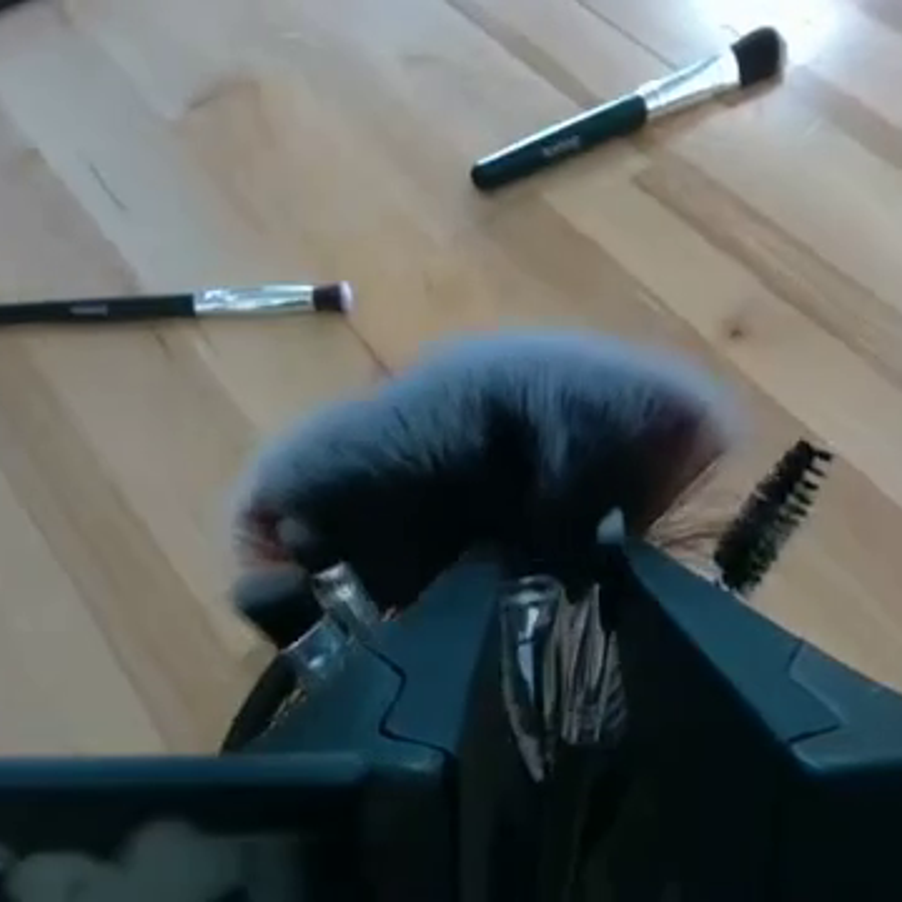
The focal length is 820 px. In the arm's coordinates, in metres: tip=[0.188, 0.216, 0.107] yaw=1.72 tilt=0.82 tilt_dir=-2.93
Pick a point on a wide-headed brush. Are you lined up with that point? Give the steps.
Wide-headed brush: pixel (487, 452)
Spot straight below the gripper: (572, 583)
Offset right in the picture ≈ -0.011 m
Offset up in the picture ≈ 0.018 m
Picture right, in the arm's axes = (cos(yaw), sin(yaw)) = (cos(1.72), sin(1.72)) = (-0.149, 0.989)
Picture up, in the arm's axes = (-sin(yaw), cos(yaw)) = (-0.989, -0.149)
Move = offset right × picture right + offset up × picture up = -0.011 × (-0.149, 0.989) + 0.018 × (-0.989, -0.149) = (-0.016, -0.014) m
Goal = tip + move = (0.188, 0.216) + (-0.016, -0.014) = (0.172, 0.202) m
Length of the move = √((-0.016)² + (-0.014)²) = 0.021 m
Lined up (within 0.02 m)? 0.021 ≥ 0.02, so no
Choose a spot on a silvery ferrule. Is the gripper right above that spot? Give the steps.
Silvery ferrule: pixel (537, 657)
Spot straight below the gripper: (572, 583)
Offset right in the picture ≈ -0.006 m
Offset up in the picture ≈ -0.010 m
Picture right, in the arm's axes = (cos(yaw), sin(yaw)) = (cos(1.72), sin(1.72)) = (-0.149, 0.989)
Picture up, in the arm's axes = (-sin(yaw), cos(yaw)) = (-0.989, -0.149)
Move = offset right × picture right + offset up × picture up = -0.006 × (-0.149, 0.989) + (-0.010) × (-0.989, -0.149) = (0.011, -0.004) m
Goal = tip + move = (0.188, 0.216) + (0.011, -0.004) = (0.199, 0.212) m
Length of the move = √(0.011² + (-0.004)²) = 0.012 m
Lined up (within 0.02 m)? 0.012 < 0.02, so yes
